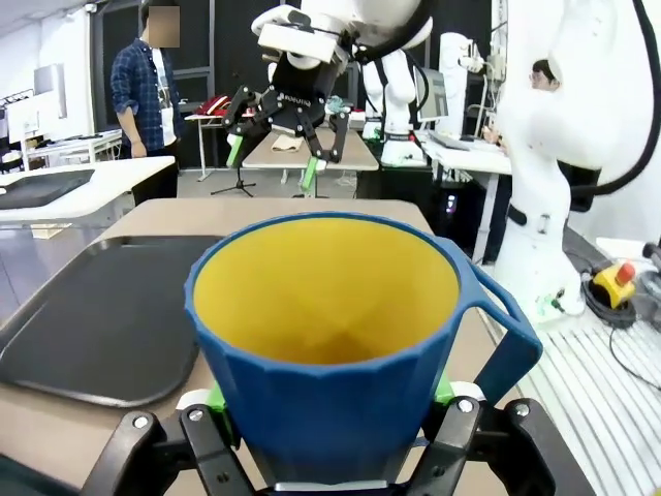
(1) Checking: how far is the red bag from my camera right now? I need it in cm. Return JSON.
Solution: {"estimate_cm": 382.1}
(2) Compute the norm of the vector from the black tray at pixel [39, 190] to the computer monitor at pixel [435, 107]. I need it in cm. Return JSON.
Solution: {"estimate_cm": 258.4}
